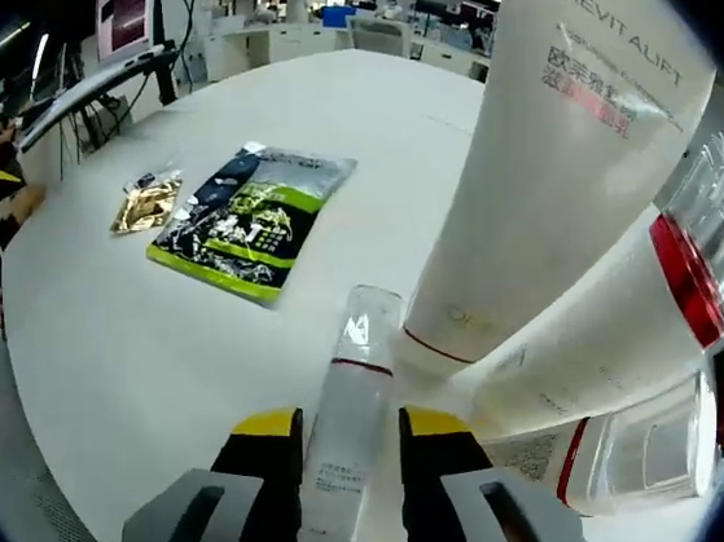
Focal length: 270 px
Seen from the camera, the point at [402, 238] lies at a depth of 0.19 metres.
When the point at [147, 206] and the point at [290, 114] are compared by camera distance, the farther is the point at [290, 114].
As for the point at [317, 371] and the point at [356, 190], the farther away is the point at [356, 190].
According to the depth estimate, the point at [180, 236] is 0.17 metres from the camera.
